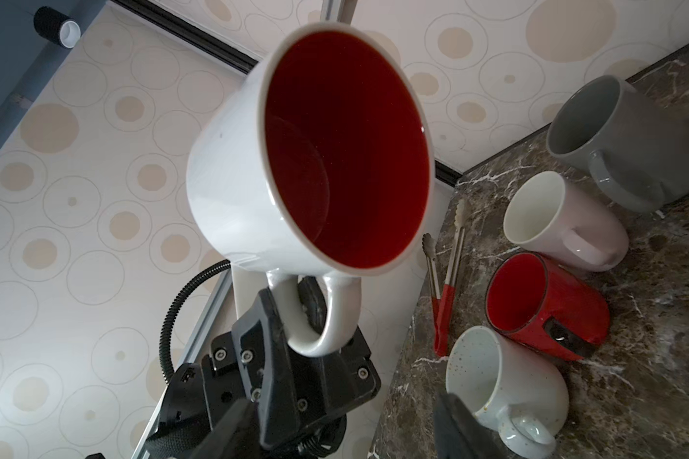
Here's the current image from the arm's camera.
1. Rotating the picture 90 degrees counterclockwise, which would sit farther right, the red mug at (547, 309) or the pale mug at (511, 389)?
the pale mug
2. From the wrist camera's view, which side of the pale mug at (511, 389) faces away from the gripper: left or right?
right
3. Suppose a coordinate system puts the grey mug at (618, 137) at a lower x than the pale mug at (511, 389). Toward which image side, left or right, does x increase?
left
4. If the image were displayed upside down on a monitor, which of the red mug at (547, 309) or the pale mug at (511, 389) would a viewer see further down the screen?
the red mug
5. After a vertical flip of this frame, where would the red mug at (547, 309) appear: left or right?
right
